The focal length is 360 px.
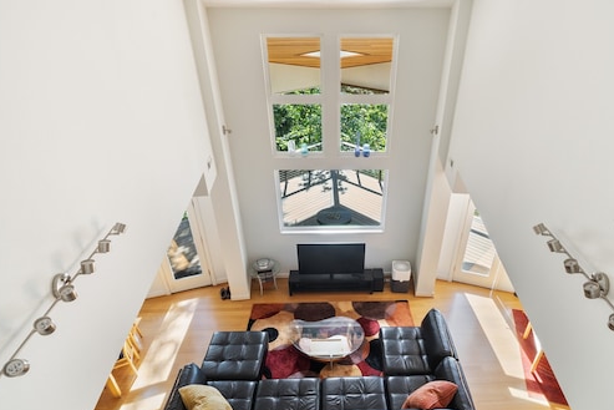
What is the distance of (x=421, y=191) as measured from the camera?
6045mm

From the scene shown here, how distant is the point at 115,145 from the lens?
2.45 m

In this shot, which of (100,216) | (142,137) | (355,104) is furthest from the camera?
(355,104)

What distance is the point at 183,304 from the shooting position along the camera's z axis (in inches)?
254

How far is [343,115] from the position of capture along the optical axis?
572cm

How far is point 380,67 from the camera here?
5.41 m

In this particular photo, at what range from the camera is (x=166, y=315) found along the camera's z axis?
6193mm

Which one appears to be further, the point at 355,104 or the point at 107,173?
the point at 355,104

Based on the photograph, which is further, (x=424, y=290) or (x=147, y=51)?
(x=424, y=290)

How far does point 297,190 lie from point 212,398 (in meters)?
3.67

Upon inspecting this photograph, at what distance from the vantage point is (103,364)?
7.22 ft

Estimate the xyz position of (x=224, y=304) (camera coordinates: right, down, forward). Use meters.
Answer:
(-1.44, 1.79, 6.43)

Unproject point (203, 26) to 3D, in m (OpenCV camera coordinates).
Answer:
(-1.22, -2.13, 4.58)

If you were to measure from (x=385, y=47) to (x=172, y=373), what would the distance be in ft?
18.2

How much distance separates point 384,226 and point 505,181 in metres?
3.75

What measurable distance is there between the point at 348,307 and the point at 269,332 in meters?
1.43

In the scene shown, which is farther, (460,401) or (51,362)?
(460,401)

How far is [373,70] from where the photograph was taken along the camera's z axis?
17.9 feet

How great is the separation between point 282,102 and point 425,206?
2.89m

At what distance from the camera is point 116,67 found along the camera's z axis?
8.37 ft

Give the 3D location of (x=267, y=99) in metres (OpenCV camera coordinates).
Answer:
(-0.56, -1.55, 5.47)

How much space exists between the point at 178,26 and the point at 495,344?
5984 mm

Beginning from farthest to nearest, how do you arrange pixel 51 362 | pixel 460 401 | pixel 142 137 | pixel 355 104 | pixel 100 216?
1. pixel 355 104
2. pixel 460 401
3. pixel 142 137
4. pixel 100 216
5. pixel 51 362
